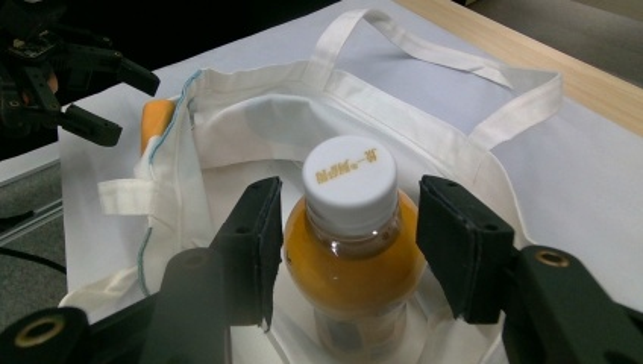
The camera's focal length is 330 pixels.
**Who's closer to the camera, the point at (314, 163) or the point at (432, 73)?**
The point at (314, 163).

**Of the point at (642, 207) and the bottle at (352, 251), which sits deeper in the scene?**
The point at (642, 207).

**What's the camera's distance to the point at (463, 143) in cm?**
24.0 cm.

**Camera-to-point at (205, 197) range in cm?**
26.4 cm.

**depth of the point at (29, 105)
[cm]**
24.5 cm.

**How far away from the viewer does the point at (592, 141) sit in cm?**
30.2 cm.

